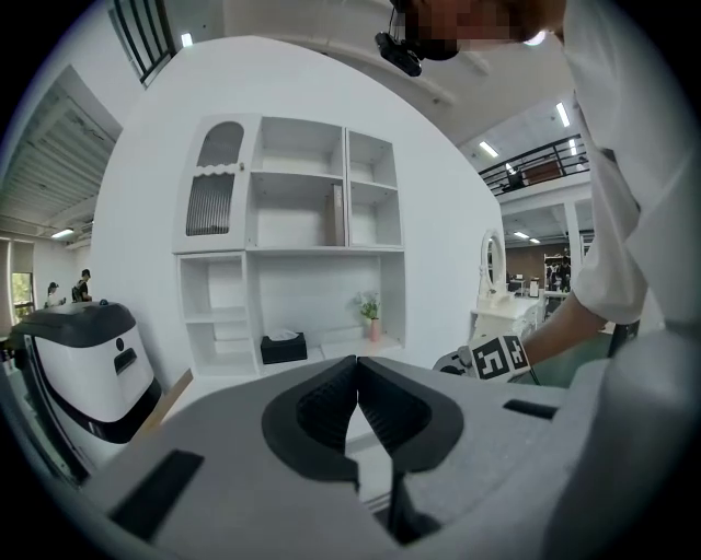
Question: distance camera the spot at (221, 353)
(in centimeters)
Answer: It's roughly 66.4 centimeters from the lens.

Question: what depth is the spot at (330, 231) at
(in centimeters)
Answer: Depth: 73.5 centimeters.

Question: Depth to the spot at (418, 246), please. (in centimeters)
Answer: Somewhere near 107.6 centimeters.

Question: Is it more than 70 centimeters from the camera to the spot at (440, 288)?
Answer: yes

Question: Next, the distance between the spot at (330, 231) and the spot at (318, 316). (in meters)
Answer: They're about 0.460 meters apart.

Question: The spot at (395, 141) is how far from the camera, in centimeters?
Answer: 101.3 centimeters.

